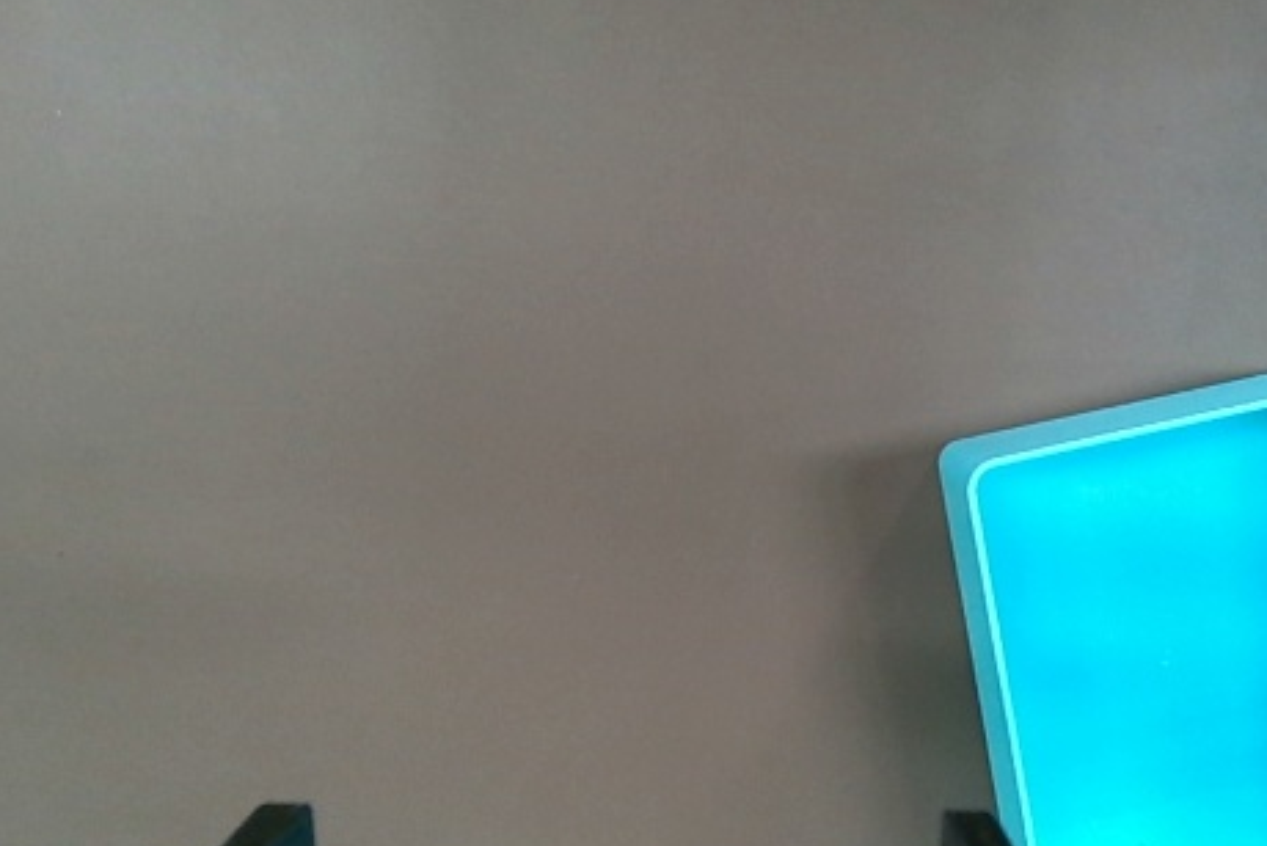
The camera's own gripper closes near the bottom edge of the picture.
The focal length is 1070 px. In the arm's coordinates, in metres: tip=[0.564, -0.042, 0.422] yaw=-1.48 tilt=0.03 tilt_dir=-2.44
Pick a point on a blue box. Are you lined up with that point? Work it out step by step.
Blue box: pixel (1227, 409)
Spot straight below the gripper: (666, 445)
Offset right in the picture ≈ 0.269 m
Offset up in the picture ≈ 0.025 m
Picture right, in the arm's axes = (cos(yaw), sin(yaw)) = (cos(-1.48), sin(-1.48)) = (0.091, -0.996)
Picture up, in the arm's axes = (-sin(yaw), cos(yaw)) = (0.996, 0.091)
Move = offset right × picture right + offset up × picture up = 0.269 × (0.091, -0.996) + 0.025 × (0.996, 0.091) = (0.049, -0.266) m
Goal = tip + move = (0.564, -0.042) + (0.049, -0.266) = (0.613, -0.308) m
Distance to move = √(0.049² + (-0.266)²) = 0.270 m
Lined up (within 0.02 m)? 0.270 ≥ 0.02, so no
